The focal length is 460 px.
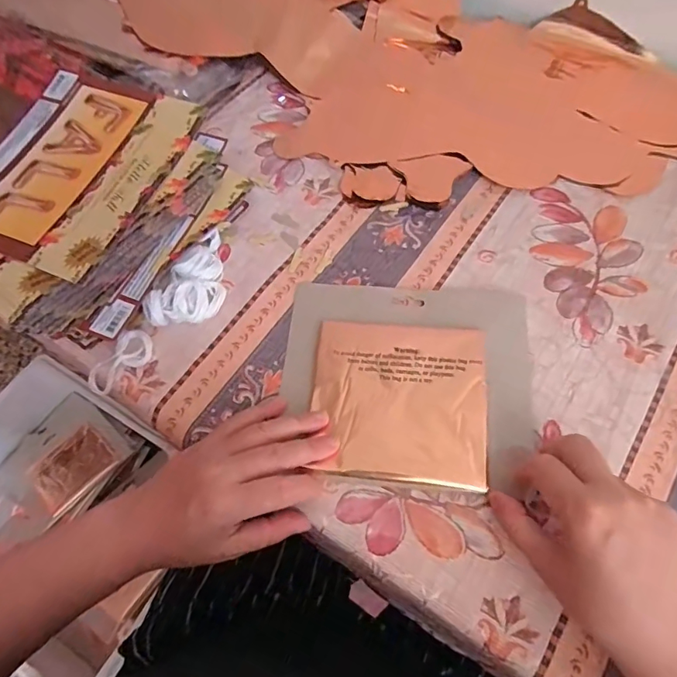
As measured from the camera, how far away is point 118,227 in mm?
363

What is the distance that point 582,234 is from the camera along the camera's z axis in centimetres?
42.0

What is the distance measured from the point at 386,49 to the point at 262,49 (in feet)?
0.460

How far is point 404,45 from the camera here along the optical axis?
52.4 centimetres

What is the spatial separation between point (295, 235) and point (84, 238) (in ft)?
0.572

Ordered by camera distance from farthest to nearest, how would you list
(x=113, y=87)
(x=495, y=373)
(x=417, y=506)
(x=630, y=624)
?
(x=113, y=87) → (x=495, y=373) → (x=417, y=506) → (x=630, y=624)

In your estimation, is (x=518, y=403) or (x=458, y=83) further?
(x=458, y=83)

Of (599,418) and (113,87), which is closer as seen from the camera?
(599,418)

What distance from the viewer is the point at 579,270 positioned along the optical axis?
40.5cm

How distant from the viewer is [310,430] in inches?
13.07

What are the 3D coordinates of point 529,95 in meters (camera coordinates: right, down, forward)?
(0.206, -0.261, 0.492)

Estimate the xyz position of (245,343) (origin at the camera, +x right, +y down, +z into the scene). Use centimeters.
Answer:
(-7.7, 0.4, 38.0)

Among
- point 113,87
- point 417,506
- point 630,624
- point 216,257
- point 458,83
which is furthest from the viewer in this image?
point 458,83

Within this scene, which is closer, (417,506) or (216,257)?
(417,506)

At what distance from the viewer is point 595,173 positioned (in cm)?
44.6

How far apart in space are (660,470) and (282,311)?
0.310 meters

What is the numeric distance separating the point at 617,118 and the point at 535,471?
0.392 metres

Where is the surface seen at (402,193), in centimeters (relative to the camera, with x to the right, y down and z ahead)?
(6.2, -14.1, 44.4)

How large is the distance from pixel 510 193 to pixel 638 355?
187 mm

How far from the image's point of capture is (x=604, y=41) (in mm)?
499

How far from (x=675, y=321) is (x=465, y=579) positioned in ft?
0.892

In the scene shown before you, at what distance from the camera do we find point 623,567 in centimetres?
23.8

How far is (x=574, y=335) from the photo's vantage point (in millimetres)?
376
